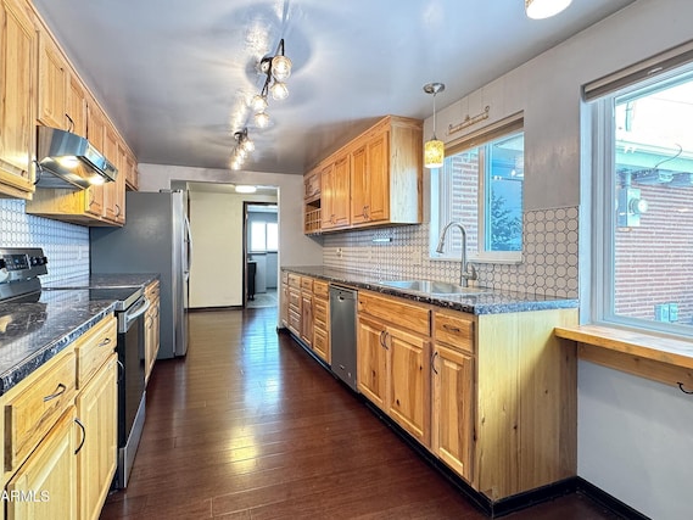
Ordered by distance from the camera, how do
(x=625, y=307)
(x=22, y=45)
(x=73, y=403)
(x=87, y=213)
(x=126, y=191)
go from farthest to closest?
(x=126, y=191)
(x=87, y=213)
(x=625, y=307)
(x=22, y=45)
(x=73, y=403)

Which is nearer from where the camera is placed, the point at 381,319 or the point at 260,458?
the point at 260,458

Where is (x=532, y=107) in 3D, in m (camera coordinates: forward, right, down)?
(2.08, 1.03, -0.85)

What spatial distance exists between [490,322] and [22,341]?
1.67 m

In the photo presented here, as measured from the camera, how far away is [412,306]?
2.07m

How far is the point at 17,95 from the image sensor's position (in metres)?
1.40

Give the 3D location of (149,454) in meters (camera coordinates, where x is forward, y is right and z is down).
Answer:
(1.99, -1.10, 1.08)

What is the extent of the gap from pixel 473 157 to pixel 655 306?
149cm

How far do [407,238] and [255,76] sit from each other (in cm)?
178

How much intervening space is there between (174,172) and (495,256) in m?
3.91

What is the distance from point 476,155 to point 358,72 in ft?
3.47

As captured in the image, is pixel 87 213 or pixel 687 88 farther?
pixel 87 213

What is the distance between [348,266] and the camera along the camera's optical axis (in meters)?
4.48

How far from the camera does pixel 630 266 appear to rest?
5.88ft

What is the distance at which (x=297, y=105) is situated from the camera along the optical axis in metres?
2.68

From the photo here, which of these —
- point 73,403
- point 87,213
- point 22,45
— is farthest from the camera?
point 87,213

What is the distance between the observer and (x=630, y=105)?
5.89 ft

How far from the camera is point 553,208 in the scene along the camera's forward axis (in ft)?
6.43

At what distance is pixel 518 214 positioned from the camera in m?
2.35

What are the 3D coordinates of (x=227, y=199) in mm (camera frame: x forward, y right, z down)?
(6873, -2275, -1157)

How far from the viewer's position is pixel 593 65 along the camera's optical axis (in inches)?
70.0

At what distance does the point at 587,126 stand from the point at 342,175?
2.28 metres
